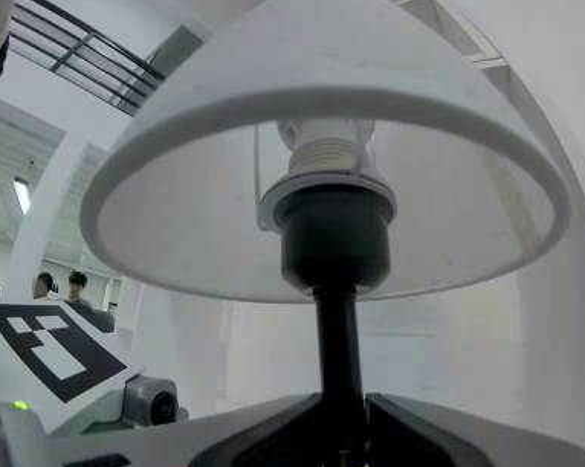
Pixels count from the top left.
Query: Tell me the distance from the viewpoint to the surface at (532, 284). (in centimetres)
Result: 20.5
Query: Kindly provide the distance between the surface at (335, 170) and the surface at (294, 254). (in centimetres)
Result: 4.1
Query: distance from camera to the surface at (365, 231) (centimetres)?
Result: 9.5
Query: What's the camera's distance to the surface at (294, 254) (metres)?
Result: 0.099
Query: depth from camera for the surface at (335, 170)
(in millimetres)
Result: 101
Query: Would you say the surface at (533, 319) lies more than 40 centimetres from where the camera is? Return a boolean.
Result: False
